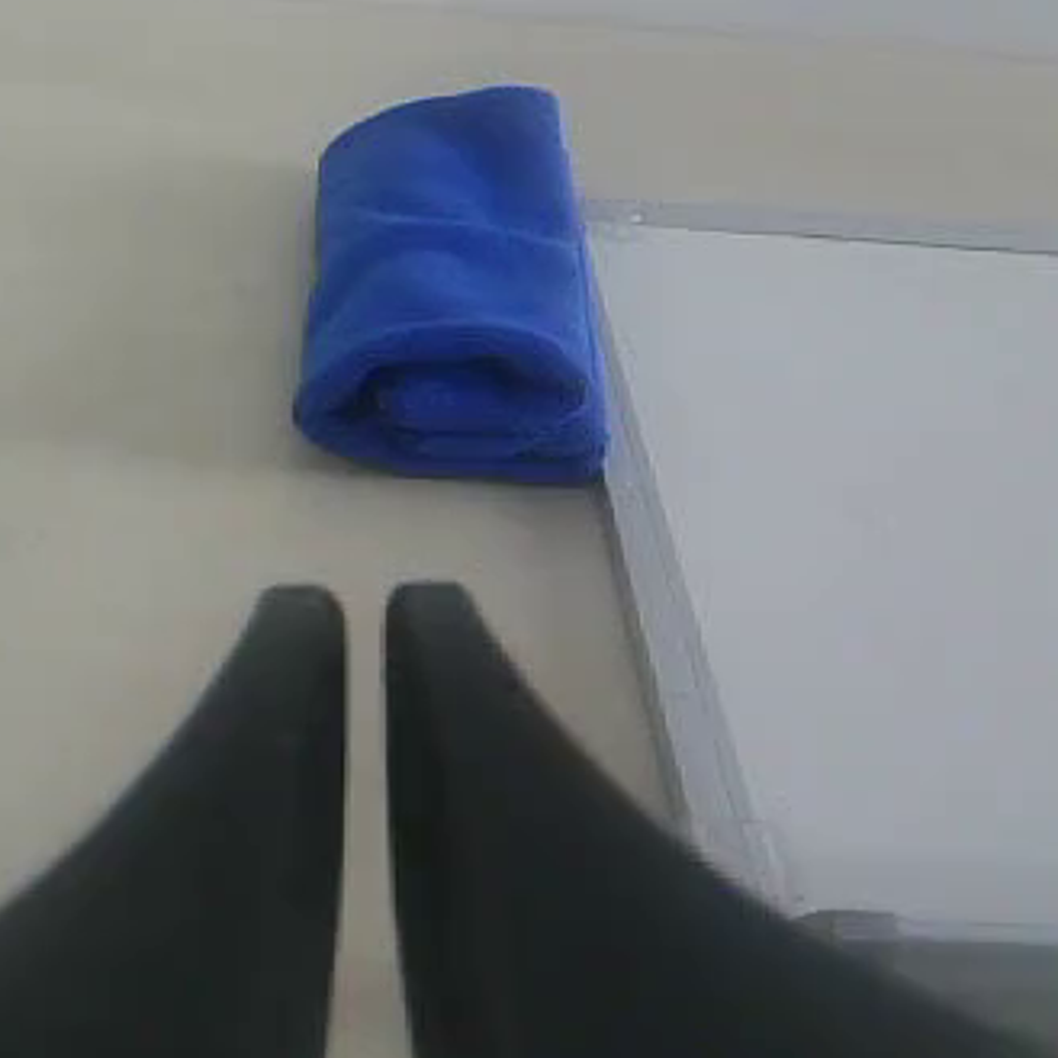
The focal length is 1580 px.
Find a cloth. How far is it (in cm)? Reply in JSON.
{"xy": [448, 291], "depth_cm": 41.6}
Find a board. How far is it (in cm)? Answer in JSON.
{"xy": [992, 535], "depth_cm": 43.1}
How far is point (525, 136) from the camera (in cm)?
49.6
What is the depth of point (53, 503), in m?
0.399
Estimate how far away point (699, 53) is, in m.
0.671
